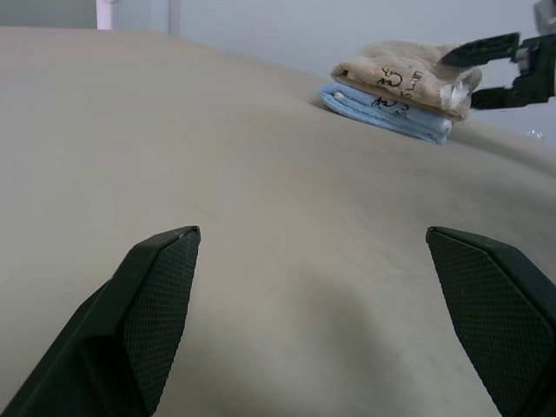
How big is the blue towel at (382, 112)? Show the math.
Physical size: about 15.1 cm
Opposite edges: (320, 93), (448, 133)
Size in the image = sqrt((448 - 320)^2 + (133 - 93)^2) = 134 px
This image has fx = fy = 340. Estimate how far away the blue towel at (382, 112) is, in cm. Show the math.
Distance = focal length * physical size / size in the image = 340 * 15.1 / 134 = 38.3 cm
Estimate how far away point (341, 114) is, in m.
0.40
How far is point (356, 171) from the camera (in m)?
0.26
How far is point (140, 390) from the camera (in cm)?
6.4
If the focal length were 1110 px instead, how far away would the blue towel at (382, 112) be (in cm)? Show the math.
Distance = focal length * physical size / size in the image = 1110 * 15.1 / 134 = 125.1 cm
